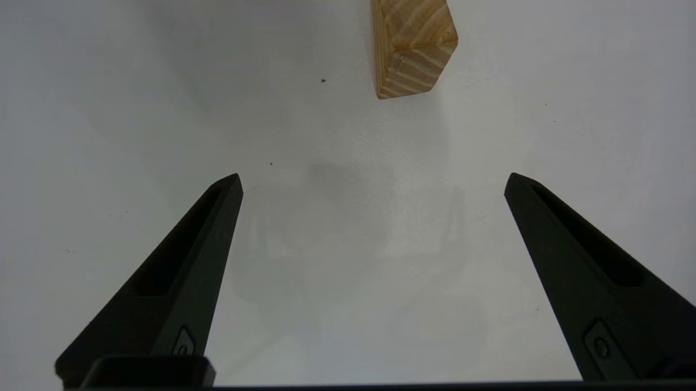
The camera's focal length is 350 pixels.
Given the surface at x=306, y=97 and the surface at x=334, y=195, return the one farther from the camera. the surface at x=334, y=195
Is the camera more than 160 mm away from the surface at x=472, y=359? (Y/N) Y
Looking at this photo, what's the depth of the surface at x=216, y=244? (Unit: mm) 98 mm
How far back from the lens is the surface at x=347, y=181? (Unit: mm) 173 mm
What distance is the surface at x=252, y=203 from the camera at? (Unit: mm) 167 mm
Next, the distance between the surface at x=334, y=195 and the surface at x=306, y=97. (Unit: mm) 50 mm
